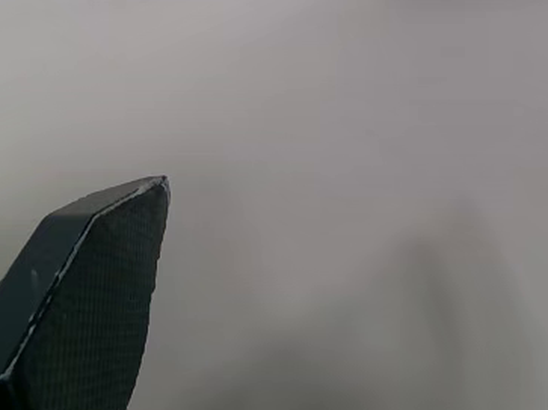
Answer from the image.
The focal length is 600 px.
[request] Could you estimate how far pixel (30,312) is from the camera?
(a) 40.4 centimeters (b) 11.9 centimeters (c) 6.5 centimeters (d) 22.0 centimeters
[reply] c
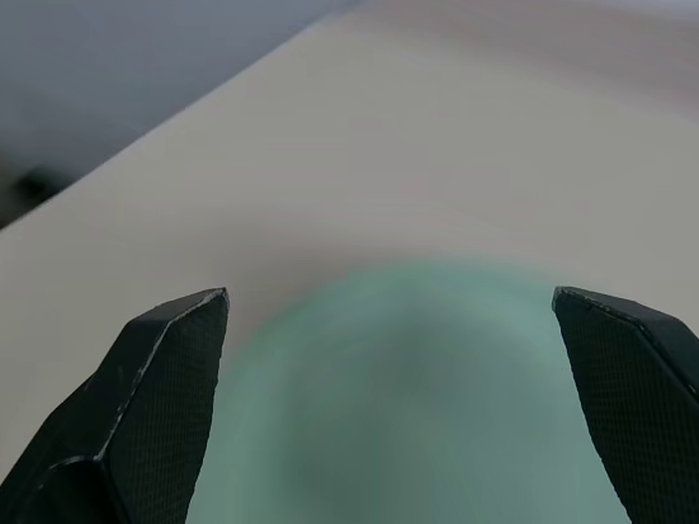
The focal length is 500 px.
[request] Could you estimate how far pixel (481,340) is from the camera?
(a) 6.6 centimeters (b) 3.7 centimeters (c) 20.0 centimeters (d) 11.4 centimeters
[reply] c
